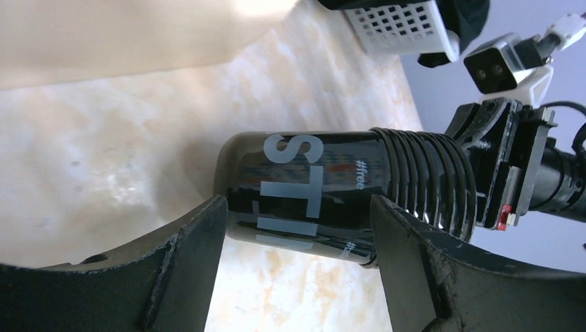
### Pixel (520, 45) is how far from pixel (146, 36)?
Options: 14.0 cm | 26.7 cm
26.7 cm

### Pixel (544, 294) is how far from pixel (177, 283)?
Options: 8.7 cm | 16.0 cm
8.7 cm

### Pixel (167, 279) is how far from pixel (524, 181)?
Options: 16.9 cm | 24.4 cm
24.4 cm

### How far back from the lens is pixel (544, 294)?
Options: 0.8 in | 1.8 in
1.8 in

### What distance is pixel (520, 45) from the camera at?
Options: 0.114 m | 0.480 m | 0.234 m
0.234 m

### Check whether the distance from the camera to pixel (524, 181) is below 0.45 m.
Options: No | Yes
Yes

